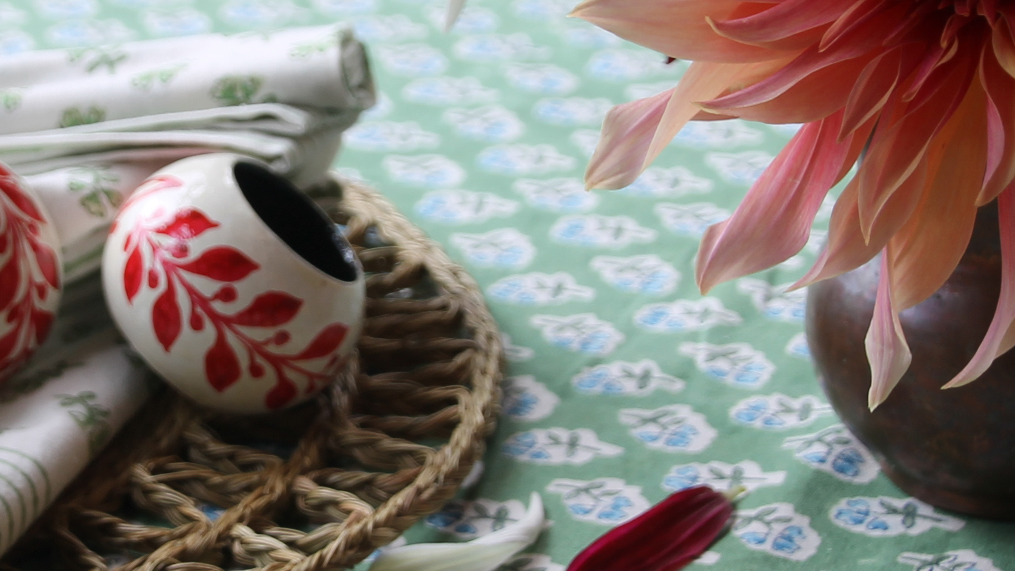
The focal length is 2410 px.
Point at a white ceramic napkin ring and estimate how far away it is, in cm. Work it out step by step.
Location: (232, 283)
Endpoints: (135, 191), (332, 375)
Size in pixels = √((332 - 135)² + (375 - 191)²) = 270 px
Actual size ≈ 5.2 cm
Depth = focal length × actual size / size in pixels = 2410 × 5.2 / 270 = 46.4 cm
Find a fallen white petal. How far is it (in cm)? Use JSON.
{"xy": [452, 557], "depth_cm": 44.0}
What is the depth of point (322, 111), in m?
0.526
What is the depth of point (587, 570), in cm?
43.3
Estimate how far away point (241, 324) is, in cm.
46.4
